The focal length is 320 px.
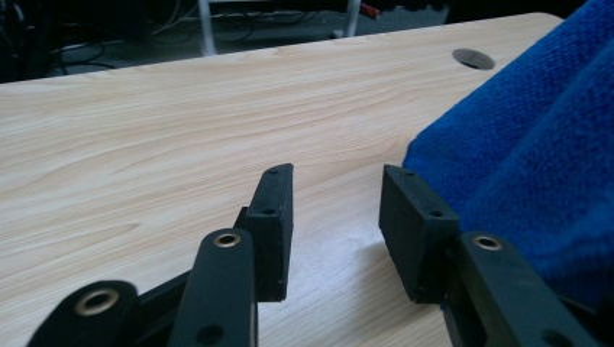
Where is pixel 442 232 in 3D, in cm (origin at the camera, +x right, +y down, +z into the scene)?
(3.2, 1.4, 7.3)

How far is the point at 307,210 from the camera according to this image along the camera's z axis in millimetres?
202

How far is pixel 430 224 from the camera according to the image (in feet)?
0.239

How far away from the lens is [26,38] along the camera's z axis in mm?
1187

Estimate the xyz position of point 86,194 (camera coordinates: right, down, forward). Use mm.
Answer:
(-137, 13, 194)

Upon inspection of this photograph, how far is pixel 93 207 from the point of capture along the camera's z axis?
0.188 meters

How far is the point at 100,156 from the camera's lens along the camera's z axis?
0.704ft

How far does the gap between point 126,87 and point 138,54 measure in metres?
1.433

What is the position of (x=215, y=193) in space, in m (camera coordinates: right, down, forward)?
(-0.060, 0.012, 0.204)

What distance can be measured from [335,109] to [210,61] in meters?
0.135

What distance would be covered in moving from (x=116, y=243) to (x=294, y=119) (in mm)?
155

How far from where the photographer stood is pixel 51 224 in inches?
7.00

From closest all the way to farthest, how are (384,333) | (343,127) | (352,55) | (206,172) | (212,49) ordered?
(384,333) < (206,172) < (343,127) < (352,55) < (212,49)

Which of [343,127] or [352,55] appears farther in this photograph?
[352,55]

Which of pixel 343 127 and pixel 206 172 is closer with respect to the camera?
pixel 206 172

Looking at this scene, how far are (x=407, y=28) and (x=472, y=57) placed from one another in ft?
6.305

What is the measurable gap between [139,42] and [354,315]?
1431mm

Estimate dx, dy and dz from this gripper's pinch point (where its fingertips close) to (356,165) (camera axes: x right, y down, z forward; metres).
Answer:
(0.027, -0.014, 0.119)

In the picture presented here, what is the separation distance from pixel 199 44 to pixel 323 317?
5.518 ft

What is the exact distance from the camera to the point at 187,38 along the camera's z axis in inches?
63.07

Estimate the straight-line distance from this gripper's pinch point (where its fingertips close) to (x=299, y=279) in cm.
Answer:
7.7

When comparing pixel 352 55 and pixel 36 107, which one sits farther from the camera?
pixel 352 55

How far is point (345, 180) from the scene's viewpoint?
22.2 cm

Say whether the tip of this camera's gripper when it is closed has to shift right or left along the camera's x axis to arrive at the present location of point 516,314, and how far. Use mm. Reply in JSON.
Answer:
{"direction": "right", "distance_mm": 25}

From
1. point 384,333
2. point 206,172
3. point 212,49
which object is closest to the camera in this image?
point 384,333

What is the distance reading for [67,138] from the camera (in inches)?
8.77

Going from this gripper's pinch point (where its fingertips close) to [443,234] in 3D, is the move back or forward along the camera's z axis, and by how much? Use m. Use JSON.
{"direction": "back", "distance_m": 0.040}
